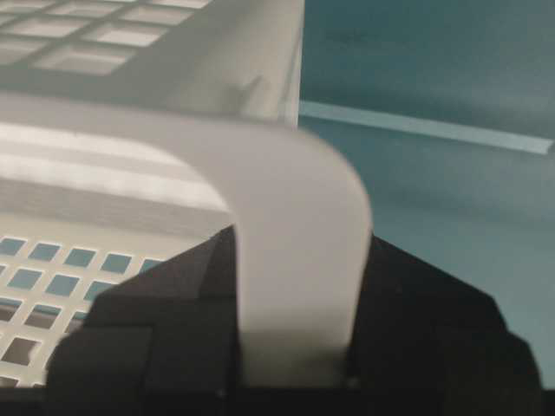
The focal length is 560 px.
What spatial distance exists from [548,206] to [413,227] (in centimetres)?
11.2

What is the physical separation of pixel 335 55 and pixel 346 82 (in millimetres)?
24

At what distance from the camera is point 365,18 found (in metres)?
0.42

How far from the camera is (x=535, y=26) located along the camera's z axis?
399 millimetres

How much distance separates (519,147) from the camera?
44.5 cm

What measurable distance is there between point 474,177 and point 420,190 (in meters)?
0.05

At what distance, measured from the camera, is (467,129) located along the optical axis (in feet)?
1.47

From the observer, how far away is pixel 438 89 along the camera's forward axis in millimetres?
436

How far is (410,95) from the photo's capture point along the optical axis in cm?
44.4

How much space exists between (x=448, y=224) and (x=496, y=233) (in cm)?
4.1

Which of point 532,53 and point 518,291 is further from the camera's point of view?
point 518,291

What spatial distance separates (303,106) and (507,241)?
8.48 inches

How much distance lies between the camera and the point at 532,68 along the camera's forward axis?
1.355ft

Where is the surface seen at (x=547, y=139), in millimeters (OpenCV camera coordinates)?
(217, -60, 437)

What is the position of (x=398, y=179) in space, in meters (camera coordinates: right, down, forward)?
(0.109, -0.031, 0.482)

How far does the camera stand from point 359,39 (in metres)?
0.43

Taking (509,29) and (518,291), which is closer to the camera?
(509,29)

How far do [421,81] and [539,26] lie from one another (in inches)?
3.55

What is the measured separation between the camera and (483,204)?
476 mm

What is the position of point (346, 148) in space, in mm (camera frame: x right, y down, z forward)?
(64, -57, 477)
